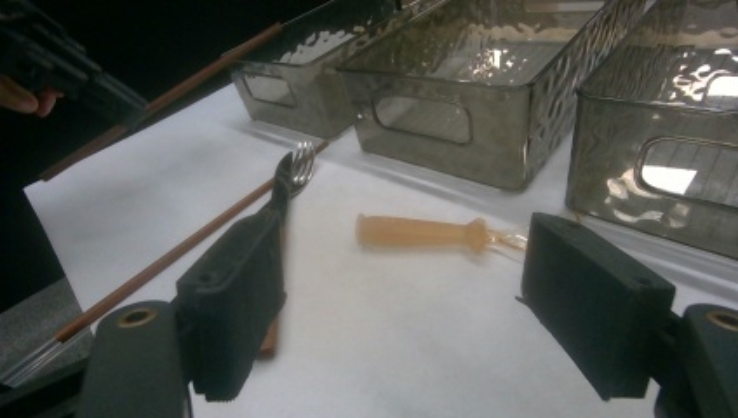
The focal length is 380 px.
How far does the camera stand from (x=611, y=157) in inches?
7.46

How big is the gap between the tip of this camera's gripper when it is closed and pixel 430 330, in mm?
101

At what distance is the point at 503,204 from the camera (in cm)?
24.9

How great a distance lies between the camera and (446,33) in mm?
398

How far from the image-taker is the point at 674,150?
16.9 centimetres

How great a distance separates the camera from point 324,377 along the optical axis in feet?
0.615

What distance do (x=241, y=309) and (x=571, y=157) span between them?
7.81 inches

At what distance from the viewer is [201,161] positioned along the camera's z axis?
1.310 ft

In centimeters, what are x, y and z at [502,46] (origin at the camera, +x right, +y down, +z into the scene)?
(15.6, -19.0, 44.0)

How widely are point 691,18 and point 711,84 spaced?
0.081m

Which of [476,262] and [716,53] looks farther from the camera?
[716,53]

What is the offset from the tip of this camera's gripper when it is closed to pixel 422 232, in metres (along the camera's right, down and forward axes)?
(0.024, 0.008, 0.120)

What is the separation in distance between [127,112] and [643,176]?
0.357 meters

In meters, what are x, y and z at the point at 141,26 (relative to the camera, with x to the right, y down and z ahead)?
(-0.487, -0.391, 0.806)

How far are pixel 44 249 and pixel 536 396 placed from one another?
57.18 inches

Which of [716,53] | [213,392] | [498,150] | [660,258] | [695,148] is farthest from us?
[716,53]

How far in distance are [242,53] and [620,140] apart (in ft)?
1.238

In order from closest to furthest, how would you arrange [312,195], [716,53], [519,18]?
[312,195]
[716,53]
[519,18]

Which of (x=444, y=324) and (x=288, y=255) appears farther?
(x=288, y=255)

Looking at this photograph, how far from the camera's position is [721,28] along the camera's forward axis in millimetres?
326

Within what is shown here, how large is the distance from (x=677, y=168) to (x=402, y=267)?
14.4cm

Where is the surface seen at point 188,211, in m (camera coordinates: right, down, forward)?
(-0.157, 0.002, 0.330)

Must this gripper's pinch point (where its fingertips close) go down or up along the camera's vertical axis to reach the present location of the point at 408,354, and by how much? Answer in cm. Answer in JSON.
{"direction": "down", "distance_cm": 6.5}

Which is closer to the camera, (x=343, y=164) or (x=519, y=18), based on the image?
(x=343, y=164)

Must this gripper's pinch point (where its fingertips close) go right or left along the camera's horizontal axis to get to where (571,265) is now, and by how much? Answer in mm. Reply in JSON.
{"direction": "right", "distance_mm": 34}

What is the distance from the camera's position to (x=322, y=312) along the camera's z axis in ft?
0.712

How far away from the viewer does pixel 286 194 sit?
30.4 cm
